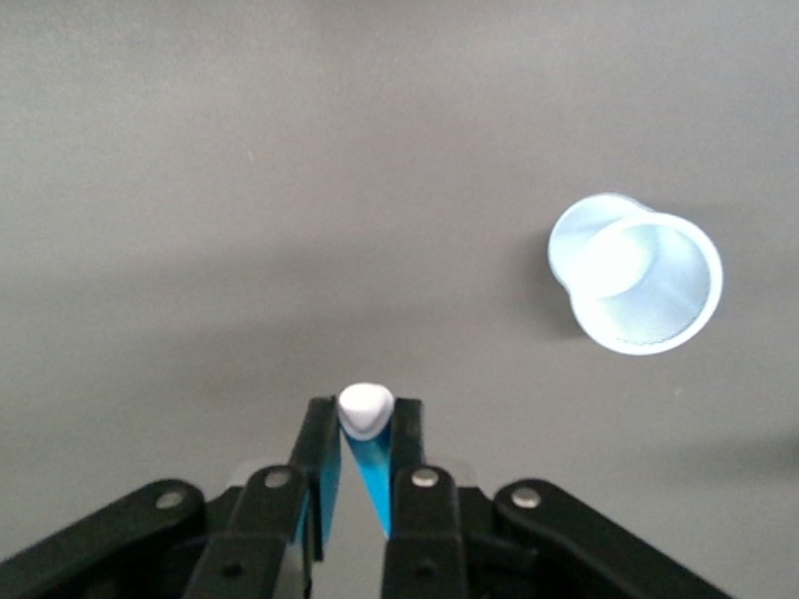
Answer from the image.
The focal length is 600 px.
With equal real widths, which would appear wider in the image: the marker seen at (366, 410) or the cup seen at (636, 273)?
The marker.
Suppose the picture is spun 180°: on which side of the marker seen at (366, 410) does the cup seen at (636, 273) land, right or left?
Left.
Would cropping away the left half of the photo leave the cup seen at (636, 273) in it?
Yes.
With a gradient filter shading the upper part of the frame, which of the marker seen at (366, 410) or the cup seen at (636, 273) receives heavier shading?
The cup.
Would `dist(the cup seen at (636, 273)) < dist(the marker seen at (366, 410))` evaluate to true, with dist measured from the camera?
No.
